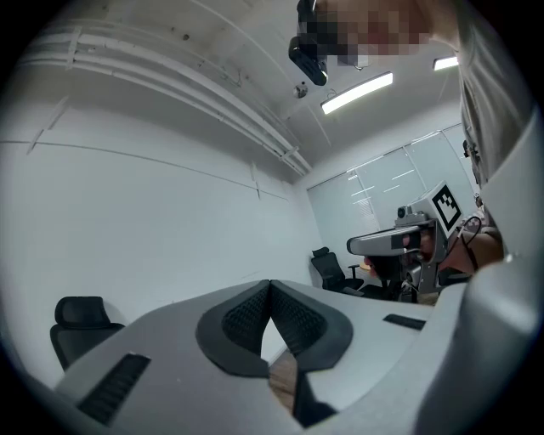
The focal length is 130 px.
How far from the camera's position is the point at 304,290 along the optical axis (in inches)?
3.29

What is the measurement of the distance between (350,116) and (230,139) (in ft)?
7.171

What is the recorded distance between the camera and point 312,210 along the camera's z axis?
7.891 ft

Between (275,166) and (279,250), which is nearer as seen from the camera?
(279,250)

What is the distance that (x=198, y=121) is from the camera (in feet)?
3.516

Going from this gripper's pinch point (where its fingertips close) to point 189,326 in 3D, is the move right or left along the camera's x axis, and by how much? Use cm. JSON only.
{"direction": "left", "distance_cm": 5.1}

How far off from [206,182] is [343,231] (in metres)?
2.202

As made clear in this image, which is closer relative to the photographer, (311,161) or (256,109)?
(256,109)

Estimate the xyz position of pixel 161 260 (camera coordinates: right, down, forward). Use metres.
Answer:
(-0.702, 0.274, 0.654)

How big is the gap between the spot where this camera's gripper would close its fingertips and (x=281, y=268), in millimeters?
1608

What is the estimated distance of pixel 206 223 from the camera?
987mm

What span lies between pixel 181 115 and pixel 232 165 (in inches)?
30.15

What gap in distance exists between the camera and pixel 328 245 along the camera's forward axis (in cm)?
224.3

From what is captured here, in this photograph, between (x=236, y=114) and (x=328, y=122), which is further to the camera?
(x=328, y=122)

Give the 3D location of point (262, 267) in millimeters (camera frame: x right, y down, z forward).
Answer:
(-99, 539, 1340)

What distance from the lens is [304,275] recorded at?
202.3 cm

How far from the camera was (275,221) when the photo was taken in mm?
1758

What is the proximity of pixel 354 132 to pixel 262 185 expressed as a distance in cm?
194.1

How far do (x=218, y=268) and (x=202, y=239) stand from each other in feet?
0.907

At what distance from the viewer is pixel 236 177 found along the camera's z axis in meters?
1.371

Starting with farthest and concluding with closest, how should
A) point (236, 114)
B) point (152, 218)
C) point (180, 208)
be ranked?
point (236, 114), point (180, 208), point (152, 218)

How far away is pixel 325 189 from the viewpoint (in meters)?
2.241

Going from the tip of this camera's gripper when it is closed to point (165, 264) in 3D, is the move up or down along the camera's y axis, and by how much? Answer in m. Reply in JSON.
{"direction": "down", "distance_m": 0.251}

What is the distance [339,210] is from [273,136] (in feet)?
5.345

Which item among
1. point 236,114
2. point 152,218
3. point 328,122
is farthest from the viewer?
point 328,122

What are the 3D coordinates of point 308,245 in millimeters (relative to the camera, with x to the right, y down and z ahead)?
(705, 541, 2376)

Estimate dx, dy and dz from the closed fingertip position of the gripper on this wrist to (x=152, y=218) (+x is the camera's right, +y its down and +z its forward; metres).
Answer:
(-0.782, -0.047, 0.550)
